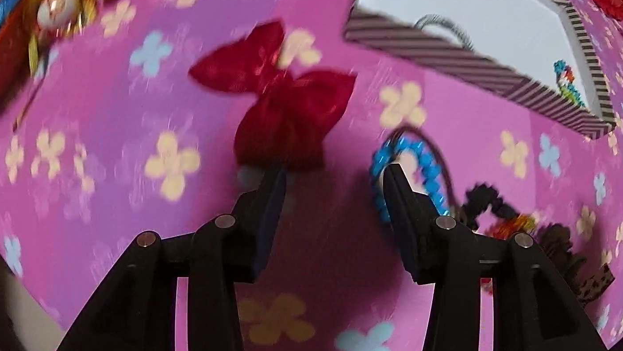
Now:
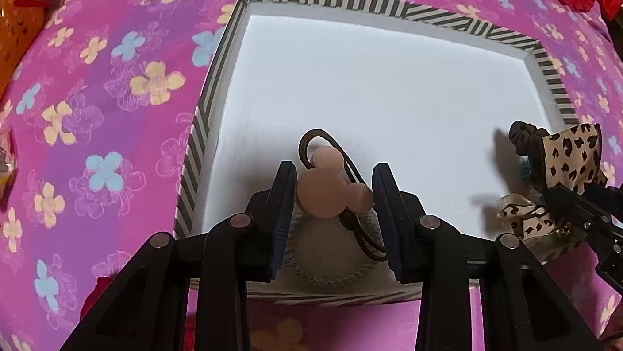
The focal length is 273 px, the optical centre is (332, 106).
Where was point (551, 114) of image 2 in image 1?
[575, 50]
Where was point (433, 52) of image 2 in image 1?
out of view
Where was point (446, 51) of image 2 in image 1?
out of view
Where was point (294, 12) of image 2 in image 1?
out of view
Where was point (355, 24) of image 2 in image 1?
out of view
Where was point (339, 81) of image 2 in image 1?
out of view
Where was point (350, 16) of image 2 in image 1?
out of view
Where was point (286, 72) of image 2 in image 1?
out of view
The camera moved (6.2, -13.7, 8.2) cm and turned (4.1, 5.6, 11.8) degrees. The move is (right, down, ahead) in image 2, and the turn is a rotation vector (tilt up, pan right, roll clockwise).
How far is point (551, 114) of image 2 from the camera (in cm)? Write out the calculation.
Same point in image 1: (575, 50)
Lens distortion: too large to triangulate
Depth ≈ 23.0 cm
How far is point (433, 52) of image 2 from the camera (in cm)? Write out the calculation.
Same point in image 1: out of view, so can't triangulate
Depth ≈ 25.0 cm
